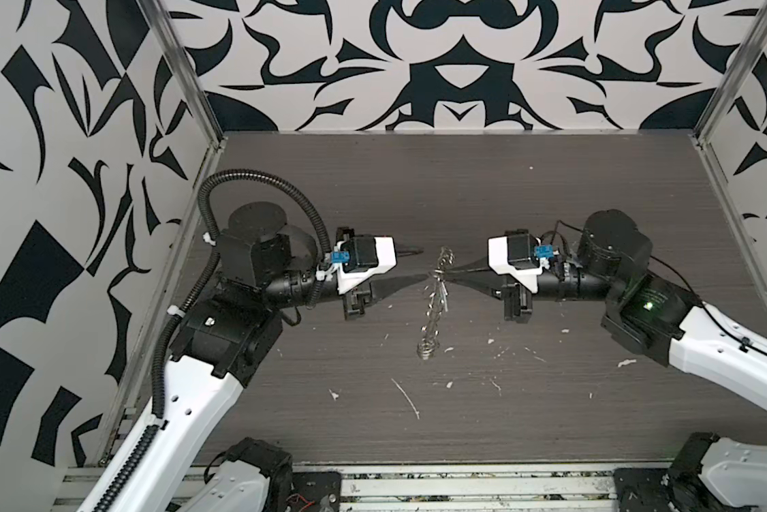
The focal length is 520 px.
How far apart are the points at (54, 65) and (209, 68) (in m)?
0.389
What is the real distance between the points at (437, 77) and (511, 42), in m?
0.179
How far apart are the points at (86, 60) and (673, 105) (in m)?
1.178
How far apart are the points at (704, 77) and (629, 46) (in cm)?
20.3
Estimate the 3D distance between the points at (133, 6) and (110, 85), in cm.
18.0
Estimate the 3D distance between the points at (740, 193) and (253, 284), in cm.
108.3
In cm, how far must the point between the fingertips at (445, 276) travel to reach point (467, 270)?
3.2
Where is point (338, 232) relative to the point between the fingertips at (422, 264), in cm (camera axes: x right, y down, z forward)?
-9.4, -4.2, -3.9
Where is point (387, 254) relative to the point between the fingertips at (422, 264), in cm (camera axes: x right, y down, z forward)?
-3.3, -2.5, -10.4
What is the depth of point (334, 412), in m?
0.847
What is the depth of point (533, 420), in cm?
83.1
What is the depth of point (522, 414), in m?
0.843
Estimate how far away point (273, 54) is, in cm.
110.4
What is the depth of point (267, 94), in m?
1.169
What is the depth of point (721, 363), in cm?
50.1
